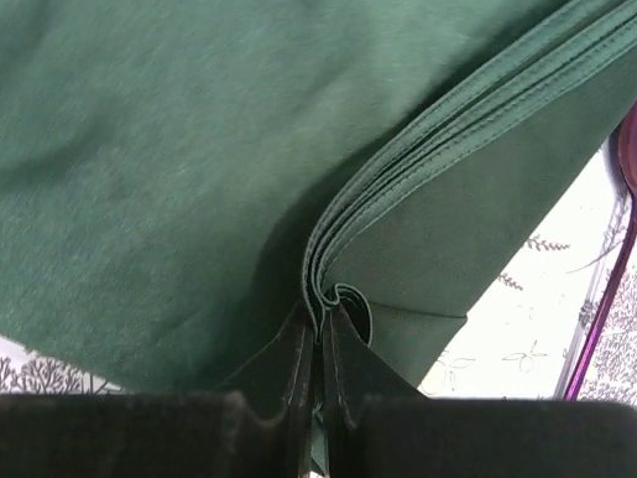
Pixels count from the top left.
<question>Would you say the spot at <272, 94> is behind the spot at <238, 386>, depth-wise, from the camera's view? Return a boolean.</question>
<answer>True</answer>
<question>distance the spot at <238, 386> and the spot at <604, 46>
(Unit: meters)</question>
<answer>0.192</answer>
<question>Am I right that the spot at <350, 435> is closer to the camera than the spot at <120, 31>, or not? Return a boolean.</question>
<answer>True</answer>
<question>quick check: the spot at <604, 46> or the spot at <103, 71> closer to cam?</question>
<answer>spot at <103, 71></answer>
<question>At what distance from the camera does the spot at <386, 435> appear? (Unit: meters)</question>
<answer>0.033</answer>
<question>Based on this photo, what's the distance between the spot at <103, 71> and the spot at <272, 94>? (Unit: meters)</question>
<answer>0.048</answer>
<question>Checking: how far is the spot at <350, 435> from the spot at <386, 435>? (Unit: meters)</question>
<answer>0.010</answer>
